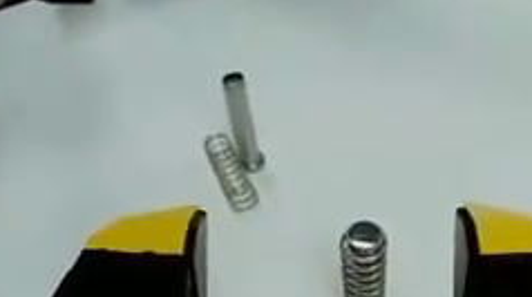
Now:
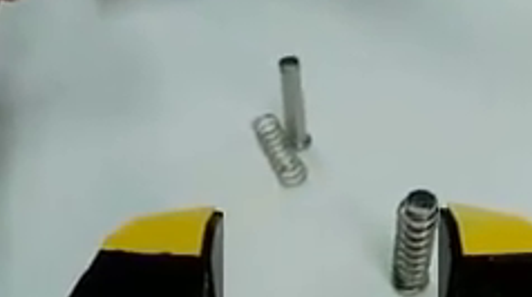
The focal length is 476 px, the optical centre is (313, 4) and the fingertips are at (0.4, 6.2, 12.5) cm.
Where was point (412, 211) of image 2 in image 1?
[355, 245]
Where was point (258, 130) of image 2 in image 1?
[209, 150]
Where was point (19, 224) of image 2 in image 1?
out of view
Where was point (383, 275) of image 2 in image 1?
out of view
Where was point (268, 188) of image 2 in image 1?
[222, 210]
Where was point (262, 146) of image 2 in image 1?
[213, 167]
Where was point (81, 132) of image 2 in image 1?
[37, 154]
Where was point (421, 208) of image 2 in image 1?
[364, 242]
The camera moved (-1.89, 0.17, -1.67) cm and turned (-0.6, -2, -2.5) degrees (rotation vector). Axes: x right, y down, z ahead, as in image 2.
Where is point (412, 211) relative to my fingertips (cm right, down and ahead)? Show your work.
Match in image 1: (355, 245)
Lens distortion: too large to triangulate
Depth by eye ≈ 15.9 cm
Right of the camera ≈ 3.6 cm
Down from the camera ≈ 7.5 cm
Offset = (right, down, depth) - fingertips = (3.6, 7.5, 15.9) - (0.4, 6.2, 12.5) = (3.2, 1.3, 3.4) cm
Between the fingers? no
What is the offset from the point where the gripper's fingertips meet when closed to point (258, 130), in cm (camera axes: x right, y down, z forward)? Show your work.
Match in image 1: (209, 150)
Lens distortion: small
Without the rotation = (209, 150) rotated by (0.6, 2, 2.5) degrees = (220, 139)
Shift in x = 220 - 258 = -38 px
Pixels from centre = 220 - 313 = -93 px
Depth = (focal length * move right - pixels from centre * move ahead) / shift = (476 * (-1.89) - (-93) * (-1.67)) / (-38) = (-899.64 - 155.31) / (-38) = -1054.95 / (-38) = 27.8 cm
Right of the camera ≈ -3.4 cm
Down from the camera ≈ 7.6 cm
Offset = (right, down, depth) - fingertips = (-3.4, 7.6, 27.8) - (0.4, 6.2, 12.5) = (-3.8, 1.4, 15.3) cm
Between the fingers? no
